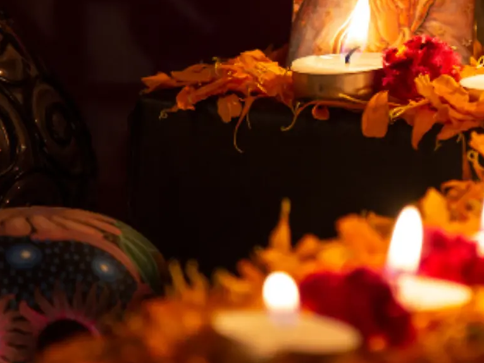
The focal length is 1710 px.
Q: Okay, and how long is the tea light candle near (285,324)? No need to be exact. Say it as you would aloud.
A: four centimetres
